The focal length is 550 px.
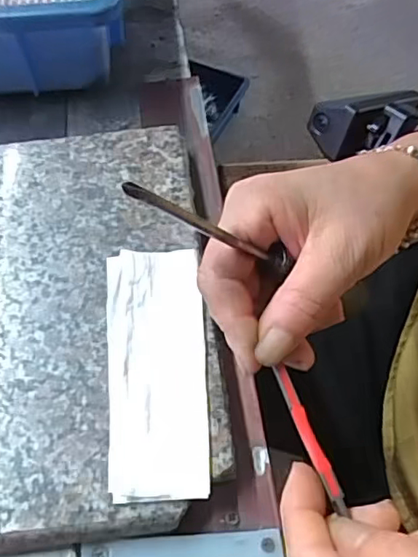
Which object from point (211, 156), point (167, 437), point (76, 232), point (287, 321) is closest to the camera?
point (287, 321)

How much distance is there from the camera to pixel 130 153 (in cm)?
35.5

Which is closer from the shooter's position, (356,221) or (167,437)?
(356,221)

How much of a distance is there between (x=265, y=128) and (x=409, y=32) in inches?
24.21

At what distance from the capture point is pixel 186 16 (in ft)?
4.96

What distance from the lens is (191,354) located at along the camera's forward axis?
11.23 inches

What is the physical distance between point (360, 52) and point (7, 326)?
1453mm

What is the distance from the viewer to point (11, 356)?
28.3 centimetres

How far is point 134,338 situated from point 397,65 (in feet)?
4.84

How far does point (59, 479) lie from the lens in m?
0.25

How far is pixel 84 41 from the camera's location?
1.199ft

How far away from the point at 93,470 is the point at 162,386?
0.171 ft

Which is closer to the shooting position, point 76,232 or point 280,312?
point 280,312

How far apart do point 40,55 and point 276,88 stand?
3.473 ft

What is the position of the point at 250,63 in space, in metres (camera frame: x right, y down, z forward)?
(0.100, -0.544, 1.404)

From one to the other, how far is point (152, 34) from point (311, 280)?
32.2 centimetres

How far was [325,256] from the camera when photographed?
231 millimetres

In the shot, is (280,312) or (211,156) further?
(211,156)

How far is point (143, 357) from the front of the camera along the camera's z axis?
28.2 centimetres

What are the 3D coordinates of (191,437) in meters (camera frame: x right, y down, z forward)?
(-0.009, 0.077, 0.263)

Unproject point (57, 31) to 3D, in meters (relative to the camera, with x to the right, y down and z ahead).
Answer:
(-0.101, -0.162, 0.355)

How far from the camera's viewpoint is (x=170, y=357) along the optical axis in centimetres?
28.3

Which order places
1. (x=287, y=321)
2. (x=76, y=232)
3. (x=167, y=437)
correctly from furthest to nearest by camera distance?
(x=76, y=232) → (x=167, y=437) → (x=287, y=321)
